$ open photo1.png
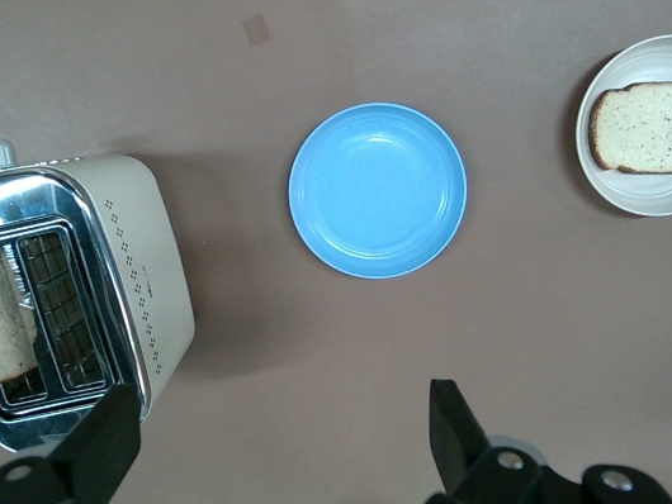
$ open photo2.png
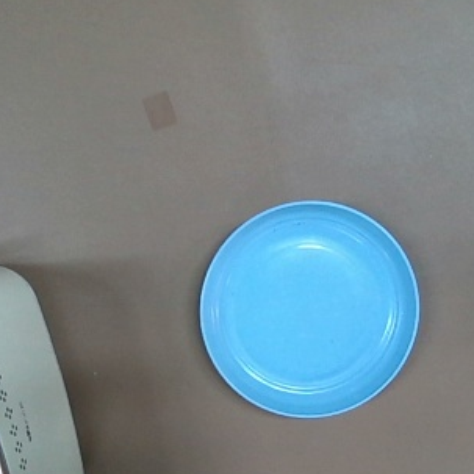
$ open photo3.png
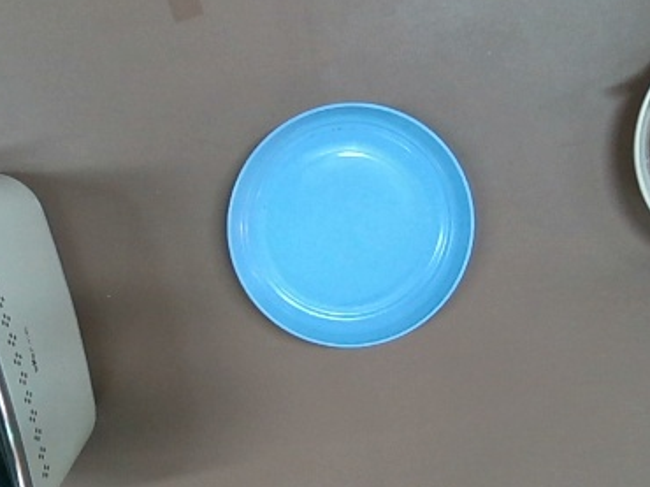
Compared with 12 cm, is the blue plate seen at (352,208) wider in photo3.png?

Yes.

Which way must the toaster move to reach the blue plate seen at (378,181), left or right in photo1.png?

Right.

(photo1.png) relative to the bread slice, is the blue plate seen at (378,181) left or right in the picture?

Left.

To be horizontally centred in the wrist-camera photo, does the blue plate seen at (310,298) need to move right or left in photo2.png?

Left.

